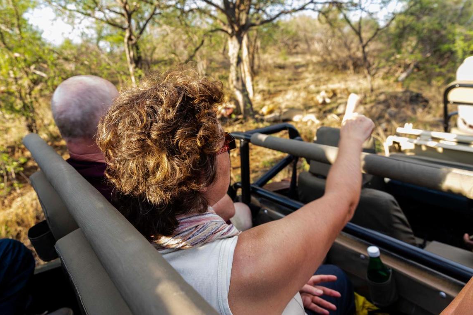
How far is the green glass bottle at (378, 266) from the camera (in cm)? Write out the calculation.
Edge pixels: (376, 246), (377, 283)
Real size: about 16.9 cm
Size in the image = sqrt((377 - 376)^2 + (283 - 246)^2) = 37 px
Focal length: about 270 px
Distance = focal length * real size / size in the image = 270 * 16.9 / 37 = 123.3 cm
